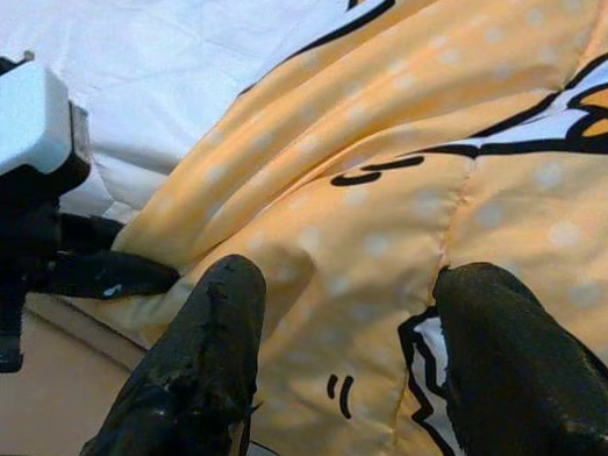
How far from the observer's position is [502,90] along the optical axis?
22.6 cm

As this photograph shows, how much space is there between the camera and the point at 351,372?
0.24 meters

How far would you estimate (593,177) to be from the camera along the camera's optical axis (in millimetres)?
181

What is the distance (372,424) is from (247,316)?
0.628ft

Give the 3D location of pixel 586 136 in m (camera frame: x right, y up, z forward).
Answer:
(0.113, 0.036, 0.186)

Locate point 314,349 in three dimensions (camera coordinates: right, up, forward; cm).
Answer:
(0.5, -6.3, 24.2)

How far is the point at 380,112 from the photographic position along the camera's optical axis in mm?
225

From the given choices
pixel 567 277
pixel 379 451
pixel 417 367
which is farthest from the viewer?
pixel 379 451

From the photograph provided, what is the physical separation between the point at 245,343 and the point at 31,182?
0.13 m

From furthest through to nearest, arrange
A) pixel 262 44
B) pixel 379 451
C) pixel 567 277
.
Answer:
pixel 262 44, pixel 379 451, pixel 567 277

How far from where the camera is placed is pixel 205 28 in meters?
0.36

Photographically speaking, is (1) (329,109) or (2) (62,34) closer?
(1) (329,109)

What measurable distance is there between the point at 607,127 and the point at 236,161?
16.1 centimetres

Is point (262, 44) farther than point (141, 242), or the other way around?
point (262, 44)

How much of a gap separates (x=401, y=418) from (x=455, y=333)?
16.0 cm

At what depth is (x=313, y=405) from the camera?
0.876 feet

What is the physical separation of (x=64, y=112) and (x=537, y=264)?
0.18 m

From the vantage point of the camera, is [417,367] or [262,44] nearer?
[417,367]

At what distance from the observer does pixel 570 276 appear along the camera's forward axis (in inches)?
6.90

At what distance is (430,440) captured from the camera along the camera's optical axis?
8.98 inches

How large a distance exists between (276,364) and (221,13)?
0.27 meters

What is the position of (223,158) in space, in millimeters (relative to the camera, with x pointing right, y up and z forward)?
(-39, 34, 234)

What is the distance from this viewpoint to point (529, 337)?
2.72 inches
